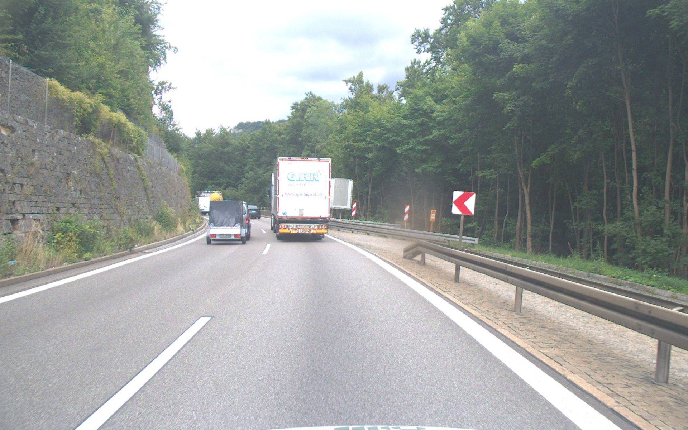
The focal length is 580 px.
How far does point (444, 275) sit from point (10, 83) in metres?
13.0

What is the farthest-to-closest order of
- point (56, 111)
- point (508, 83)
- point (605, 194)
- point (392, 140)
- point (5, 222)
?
1. point (392, 140)
2. point (605, 194)
3. point (508, 83)
4. point (56, 111)
5. point (5, 222)

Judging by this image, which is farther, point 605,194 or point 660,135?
point 605,194

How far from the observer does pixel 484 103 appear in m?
34.0

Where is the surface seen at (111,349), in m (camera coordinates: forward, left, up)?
(6.36, 2.61, -1.45)

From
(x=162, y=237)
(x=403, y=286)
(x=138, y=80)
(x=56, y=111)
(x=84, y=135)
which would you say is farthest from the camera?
(x=138, y=80)

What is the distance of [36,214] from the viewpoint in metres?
15.4

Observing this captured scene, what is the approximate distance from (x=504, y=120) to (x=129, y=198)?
20825 millimetres

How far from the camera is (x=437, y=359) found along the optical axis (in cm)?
609

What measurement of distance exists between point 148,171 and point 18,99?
13327 millimetres

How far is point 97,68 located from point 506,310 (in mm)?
19052

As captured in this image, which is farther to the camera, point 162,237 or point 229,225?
point 162,237

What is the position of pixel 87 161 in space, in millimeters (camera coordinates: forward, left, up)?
(20463, 9262, 1687)

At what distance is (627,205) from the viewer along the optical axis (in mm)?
23409

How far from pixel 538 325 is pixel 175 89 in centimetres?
7635

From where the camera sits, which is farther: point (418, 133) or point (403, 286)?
point (418, 133)

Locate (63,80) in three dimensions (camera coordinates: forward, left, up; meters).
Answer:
(21.30, 10.52, 4.62)

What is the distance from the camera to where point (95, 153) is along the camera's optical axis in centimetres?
2132

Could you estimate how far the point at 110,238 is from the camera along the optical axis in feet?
66.9

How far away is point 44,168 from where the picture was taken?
16.6 metres

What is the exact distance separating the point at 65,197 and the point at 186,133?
48.2 m

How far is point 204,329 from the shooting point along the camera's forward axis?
24.7 feet

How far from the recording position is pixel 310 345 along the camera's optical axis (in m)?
6.65
